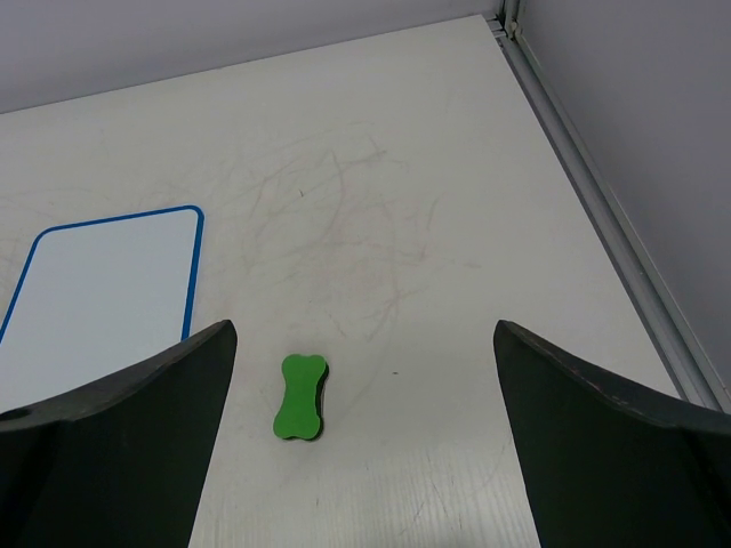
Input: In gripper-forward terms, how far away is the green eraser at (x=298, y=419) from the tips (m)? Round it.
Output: 0.06
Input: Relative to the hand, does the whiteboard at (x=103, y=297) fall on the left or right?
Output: left
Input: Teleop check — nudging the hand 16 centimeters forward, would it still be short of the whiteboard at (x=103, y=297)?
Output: yes
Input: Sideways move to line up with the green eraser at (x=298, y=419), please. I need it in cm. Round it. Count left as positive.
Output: 5
